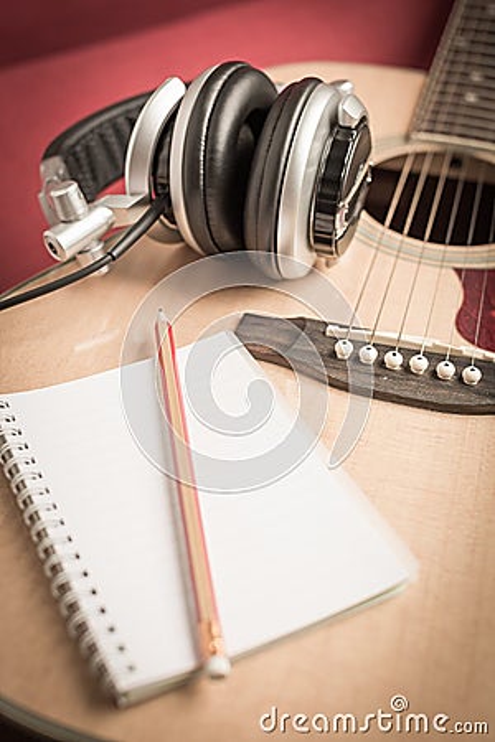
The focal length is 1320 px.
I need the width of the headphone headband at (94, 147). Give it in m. My estimate is 0.038 m.
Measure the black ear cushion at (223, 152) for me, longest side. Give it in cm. It measures roughly 8.7 cm.
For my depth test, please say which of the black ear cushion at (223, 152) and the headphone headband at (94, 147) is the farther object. The headphone headband, I'd say.
